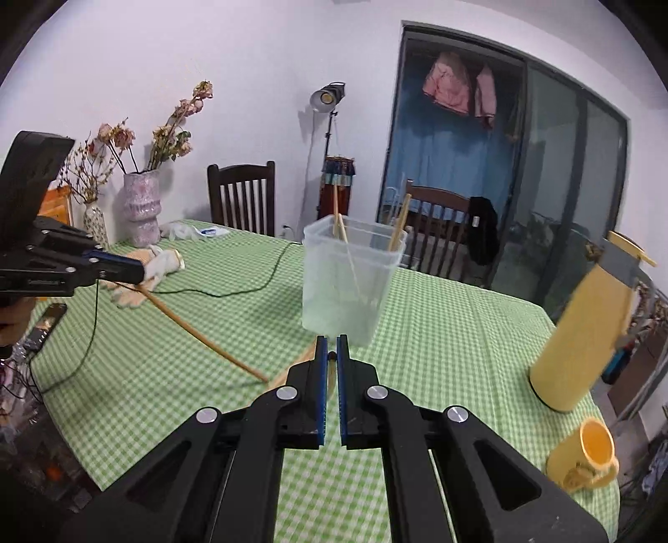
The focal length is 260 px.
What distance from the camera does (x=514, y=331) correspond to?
48.5 cm

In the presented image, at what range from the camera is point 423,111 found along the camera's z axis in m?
2.455

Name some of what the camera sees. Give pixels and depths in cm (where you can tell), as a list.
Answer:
- bench (459, 334): 46.6 cm
- tub (351, 280): 36.8 cm
- thin wooden chopstick (200, 336)

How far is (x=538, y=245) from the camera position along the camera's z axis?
172.7 cm

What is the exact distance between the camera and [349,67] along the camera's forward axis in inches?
57.67

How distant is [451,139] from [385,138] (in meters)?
1.422

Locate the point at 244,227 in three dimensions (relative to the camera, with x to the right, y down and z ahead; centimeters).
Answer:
(-38.9, -21.7, 107.6)

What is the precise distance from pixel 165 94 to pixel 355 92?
55.79 inches

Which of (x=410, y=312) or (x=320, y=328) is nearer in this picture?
(x=320, y=328)

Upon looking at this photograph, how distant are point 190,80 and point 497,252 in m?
1.509

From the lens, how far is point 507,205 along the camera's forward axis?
67.12 inches

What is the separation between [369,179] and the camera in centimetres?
186.1

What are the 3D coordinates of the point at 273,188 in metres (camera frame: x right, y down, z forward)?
(-0.283, -0.422, 1.164)

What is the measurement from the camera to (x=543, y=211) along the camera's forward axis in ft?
5.218

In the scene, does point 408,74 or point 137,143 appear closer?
point 137,143

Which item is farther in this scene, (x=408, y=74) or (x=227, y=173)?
(x=408, y=74)

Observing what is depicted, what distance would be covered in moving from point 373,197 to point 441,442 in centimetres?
200.6

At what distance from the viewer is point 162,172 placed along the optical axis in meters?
0.752
